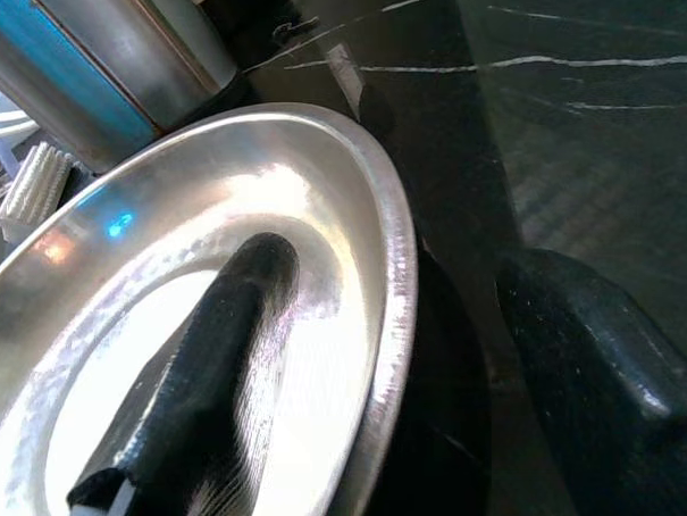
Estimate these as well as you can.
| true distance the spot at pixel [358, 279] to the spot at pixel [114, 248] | 129mm |
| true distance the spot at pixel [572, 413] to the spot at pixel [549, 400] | 8mm |
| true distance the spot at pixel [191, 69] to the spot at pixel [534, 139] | 181mm |
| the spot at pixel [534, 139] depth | 136mm |
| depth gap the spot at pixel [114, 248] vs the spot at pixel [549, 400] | 121mm |
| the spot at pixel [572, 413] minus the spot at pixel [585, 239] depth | -35mm |
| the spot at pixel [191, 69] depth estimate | 234mm |
